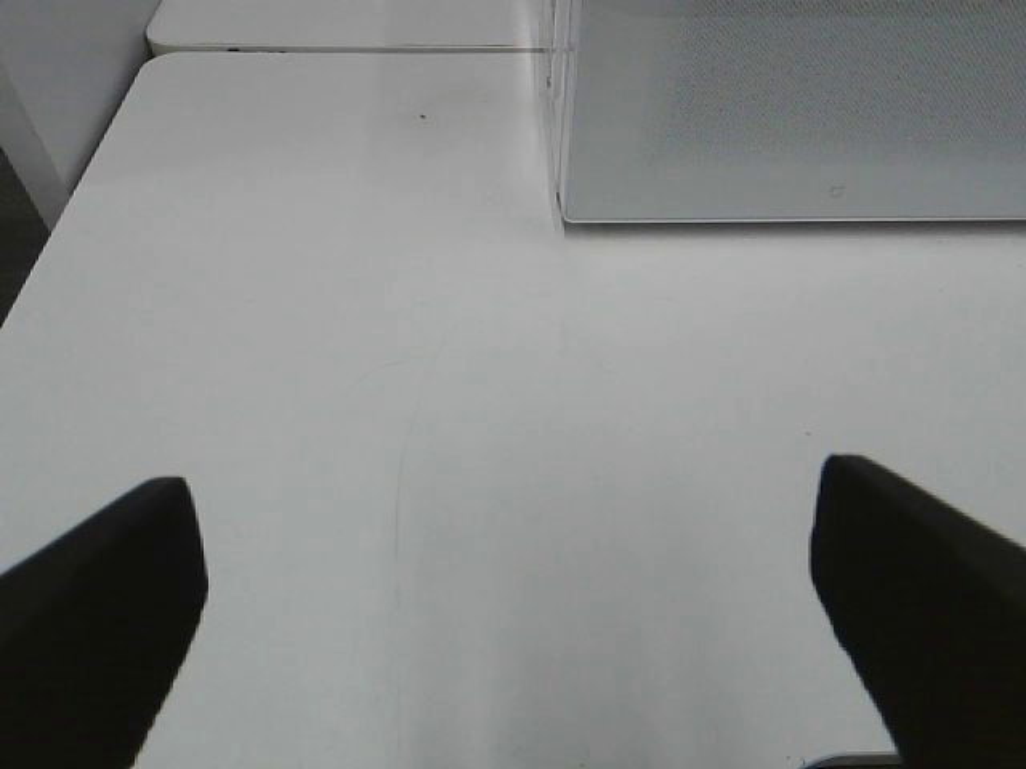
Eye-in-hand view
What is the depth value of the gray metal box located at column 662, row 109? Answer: Estimated at 457 millimetres.
